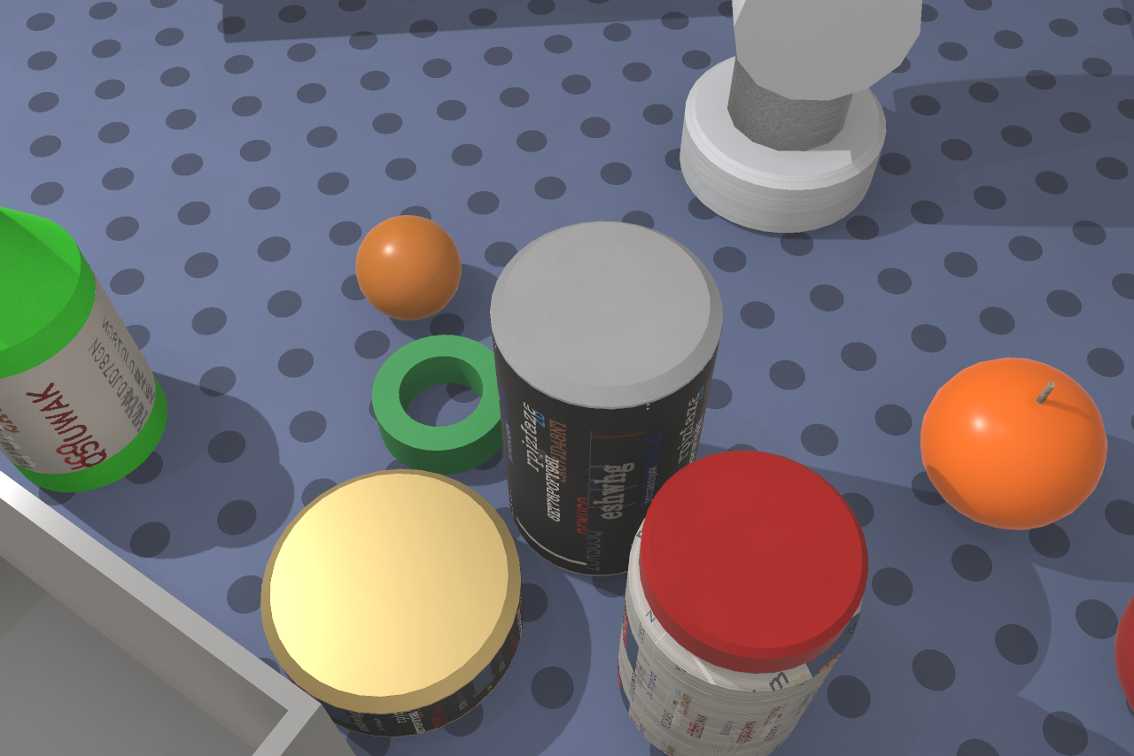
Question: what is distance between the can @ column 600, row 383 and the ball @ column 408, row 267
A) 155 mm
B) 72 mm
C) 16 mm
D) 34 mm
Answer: A)

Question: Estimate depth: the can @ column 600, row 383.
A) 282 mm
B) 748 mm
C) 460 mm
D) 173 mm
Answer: A)

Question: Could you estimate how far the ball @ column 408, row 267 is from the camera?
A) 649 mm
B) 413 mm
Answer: B)

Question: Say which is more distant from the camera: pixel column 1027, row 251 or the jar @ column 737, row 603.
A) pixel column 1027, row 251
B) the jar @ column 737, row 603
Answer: A)

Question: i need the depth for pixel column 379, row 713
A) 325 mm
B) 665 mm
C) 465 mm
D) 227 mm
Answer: A)

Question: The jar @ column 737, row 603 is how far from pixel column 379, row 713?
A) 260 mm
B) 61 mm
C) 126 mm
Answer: C)

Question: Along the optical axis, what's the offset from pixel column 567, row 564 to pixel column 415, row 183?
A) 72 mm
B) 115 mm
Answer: B)

